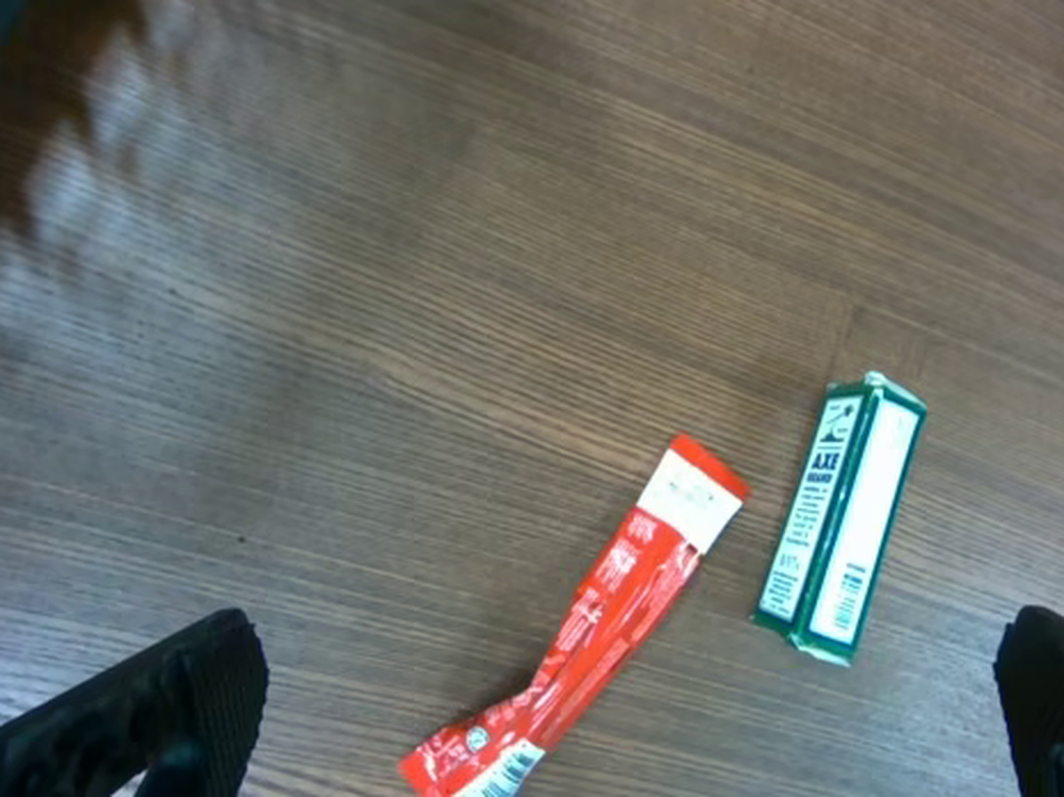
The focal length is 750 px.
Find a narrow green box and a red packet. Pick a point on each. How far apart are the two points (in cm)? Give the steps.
Narrow green box: pixel (813, 603), depth ≈ 25.2 cm
Red packet: pixel (479, 754), depth ≈ 23.8 cm
Gap in the image plane ≈ 11.9 cm
Depth gap = 25.2 − 23.8 = 1.4 cm
Straight-line distance = √(gap in the image plane² + depth gap²) = √(11.9² + 1.4²) = 12.0 cm
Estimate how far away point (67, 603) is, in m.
0.221
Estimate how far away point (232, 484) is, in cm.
23.6
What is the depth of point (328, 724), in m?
0.236
